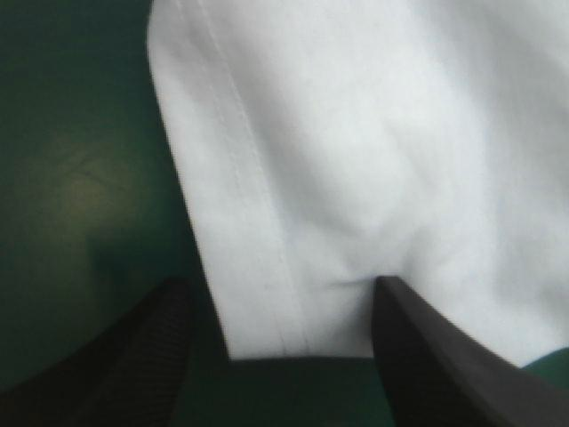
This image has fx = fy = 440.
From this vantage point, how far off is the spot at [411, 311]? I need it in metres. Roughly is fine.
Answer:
0.09 metres
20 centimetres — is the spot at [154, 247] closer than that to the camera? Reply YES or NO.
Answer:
YES
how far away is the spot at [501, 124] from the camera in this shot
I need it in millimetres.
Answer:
119 millimetres
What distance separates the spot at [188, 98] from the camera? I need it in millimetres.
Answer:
107 millimetres
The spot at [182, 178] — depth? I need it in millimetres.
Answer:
109 millimetres
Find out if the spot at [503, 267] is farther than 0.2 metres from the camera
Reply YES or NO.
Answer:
NO
